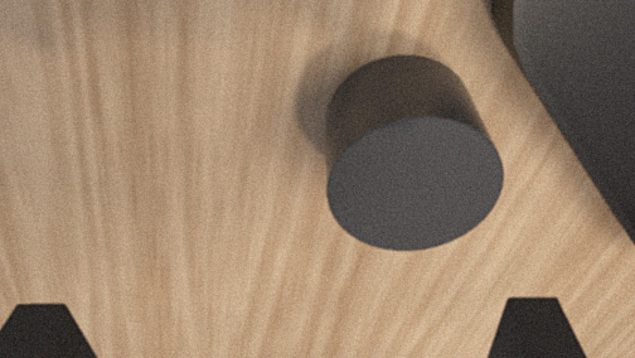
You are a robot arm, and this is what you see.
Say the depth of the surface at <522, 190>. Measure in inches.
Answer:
around 8.7 in
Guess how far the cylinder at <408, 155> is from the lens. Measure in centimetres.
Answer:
around 15.4 cm
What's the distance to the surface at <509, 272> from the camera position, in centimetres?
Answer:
around 25.9 cm
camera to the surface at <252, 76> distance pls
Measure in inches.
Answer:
around 7.3 in
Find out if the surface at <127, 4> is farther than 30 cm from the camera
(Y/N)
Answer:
N
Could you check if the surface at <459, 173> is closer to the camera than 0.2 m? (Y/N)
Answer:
Y
